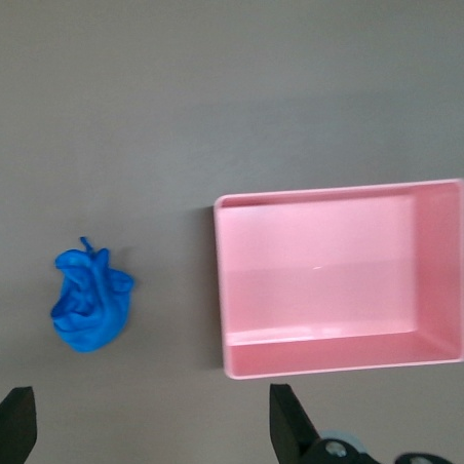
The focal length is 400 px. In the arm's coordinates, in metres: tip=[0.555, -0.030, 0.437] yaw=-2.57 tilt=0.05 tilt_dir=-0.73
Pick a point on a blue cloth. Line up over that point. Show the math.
Blue cloth: at (90, 310)
Going straight down, the gripper lands at: (172, 266)
Gap right in the image ~ -0.119 m
Gap up in the image ~ -0.059 m
Image right, in the arm's axes = (cos(yaw), sin(yaw)) = (cos(-2.57), sin(-2.57)) = (-0.841, -0.541)
Image up, in the arm's axes = (-sin(yaw), cos(yaw)) = (0.541, -0.841)
Move = gap right * image right + gap up * image up = -0.119 * (-0.841, -0.541) + (-0.059) * (0.541, -0.841) = (0.068, 0.114) m
Goal = tip + move = (0.555, -0.030) + (0.068, 0.114) = (0.623, 0.084) m
Distance to move = sqrt(0.068**2 + 0.114**2) = 0.133 m
Lined up to begin with (within 0.02 m)? 0.133 >= 0.02, so no
